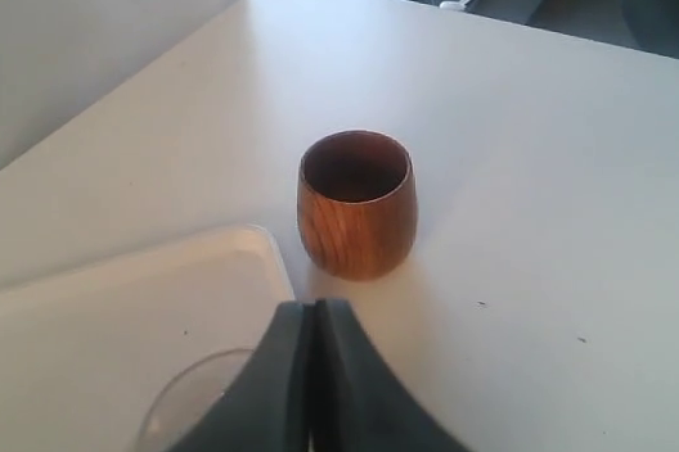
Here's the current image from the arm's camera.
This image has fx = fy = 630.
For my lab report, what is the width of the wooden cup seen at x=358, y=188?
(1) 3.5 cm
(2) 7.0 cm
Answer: (2)
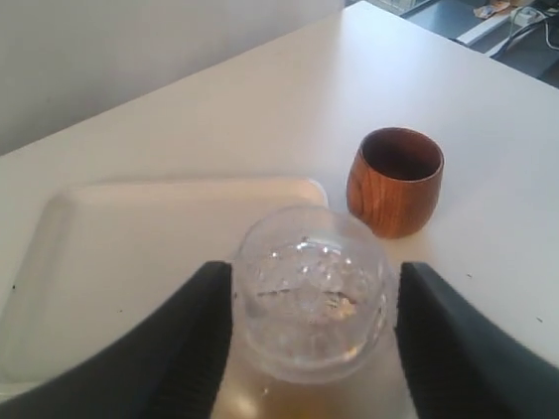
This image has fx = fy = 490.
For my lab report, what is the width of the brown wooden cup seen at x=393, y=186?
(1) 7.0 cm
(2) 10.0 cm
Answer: (1)
